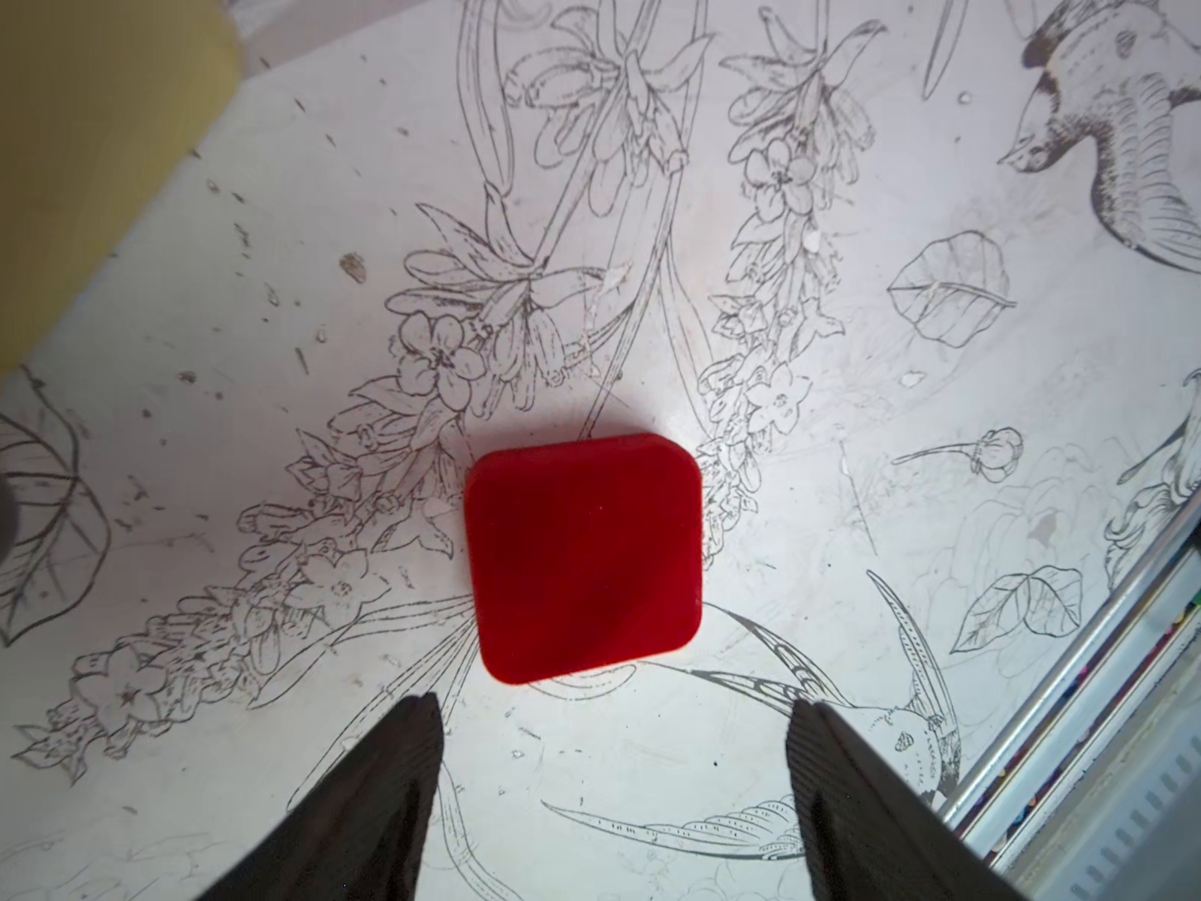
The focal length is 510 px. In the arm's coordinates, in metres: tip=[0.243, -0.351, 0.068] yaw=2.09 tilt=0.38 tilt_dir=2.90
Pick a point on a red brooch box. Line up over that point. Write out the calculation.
Red brooch box: pixel (583, 557)
Going straight down, the gripper lands at: (585, 633)
Gap right in the image ≈ -0.001 m
Gap up in the image ≈ 0.019 m
Image right, in the arm's axes = (cos(yaw), sin(yaw)) = (cos(2.09), sin(2.09)) = (-0.496, 0.868)
Image up, in the arm's axes = (-sin(yaw), cos(yaw)) = (-0.868, -0.496)
Move = gap right × image right + gap up × image up = -0.001 × (-0.496, 0.868) + 0.019 × (-0.868, -0.496) = (-0.016, -0.010) m
New position = tip + move = (0.243, -0.351) + (-0.016, -0.010) = (0.227, -0.361) m
Distance to move = √((-0.016)² + (-0.010)²) = 0.019 m
Lined up already (within 0.02 m)? 0.019 < 0.02, so yes
